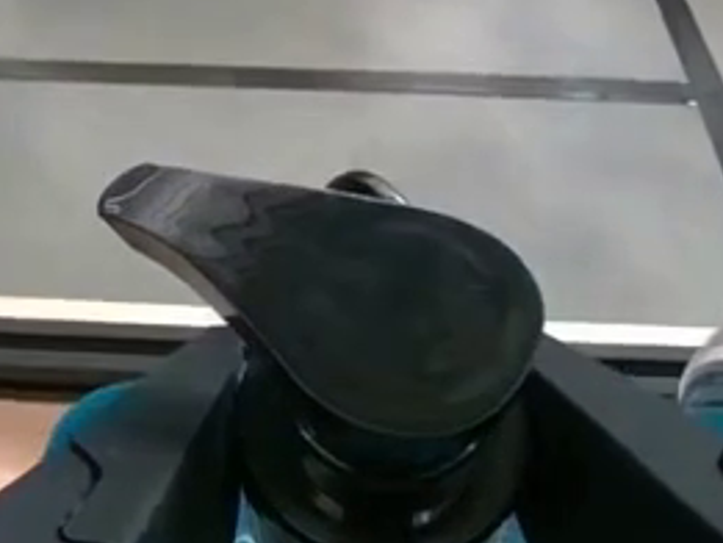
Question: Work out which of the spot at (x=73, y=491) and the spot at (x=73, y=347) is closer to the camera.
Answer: spot at (x=73, y=491)

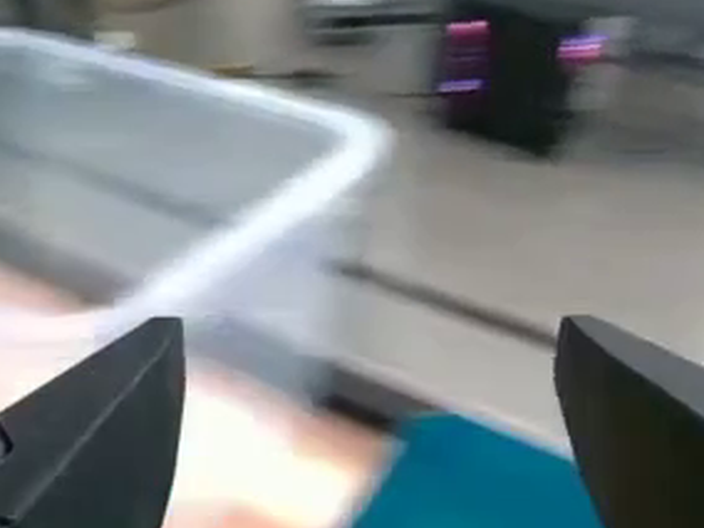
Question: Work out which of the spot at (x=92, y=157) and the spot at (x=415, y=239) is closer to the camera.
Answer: spot at (x=92, y=157)

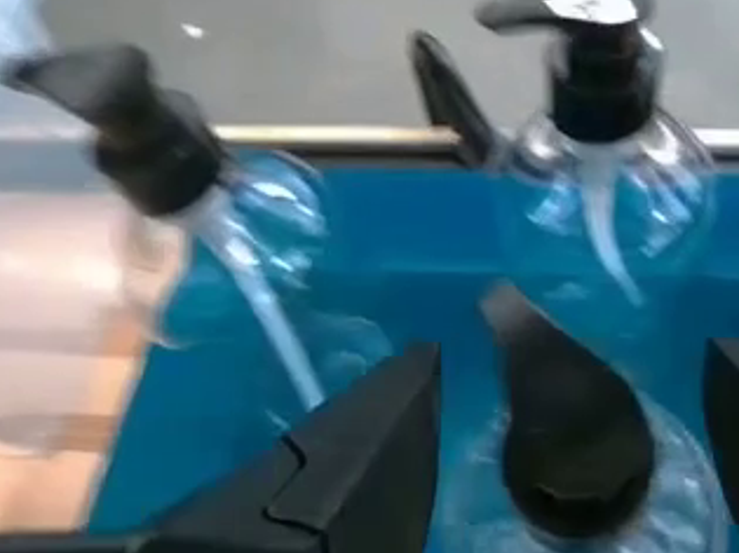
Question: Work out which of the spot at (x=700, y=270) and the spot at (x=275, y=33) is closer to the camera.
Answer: spot at (x=700, y=270)

